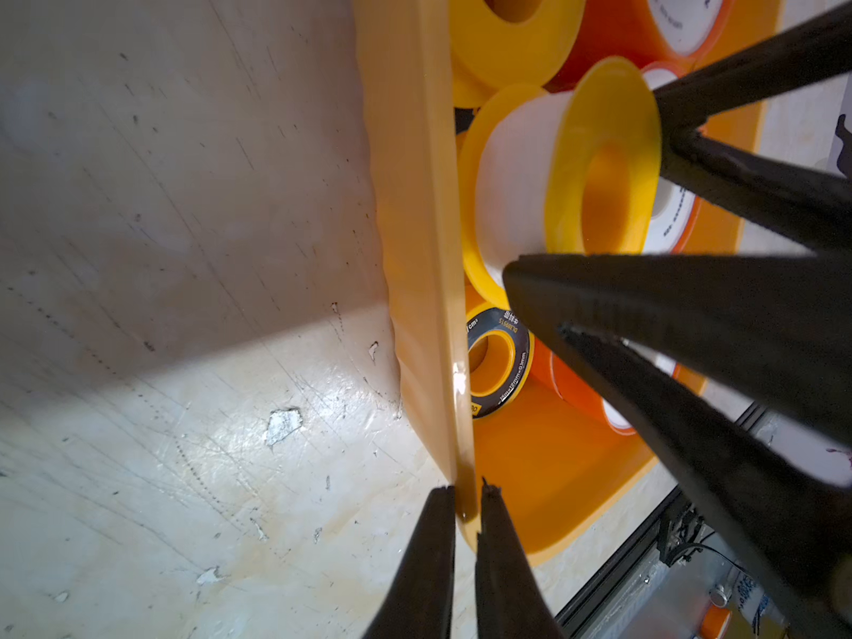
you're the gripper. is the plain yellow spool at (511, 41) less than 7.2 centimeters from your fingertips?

No.

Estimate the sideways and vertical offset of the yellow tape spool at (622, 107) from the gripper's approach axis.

Right 3.7 centimeters, up 8.9 centimeters.

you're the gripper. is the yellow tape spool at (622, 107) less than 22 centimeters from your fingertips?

Yes.

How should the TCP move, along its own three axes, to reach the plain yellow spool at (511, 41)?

Right 1.3 centimeters, up 10.4 centimeters, forward 4.9 centimeters.

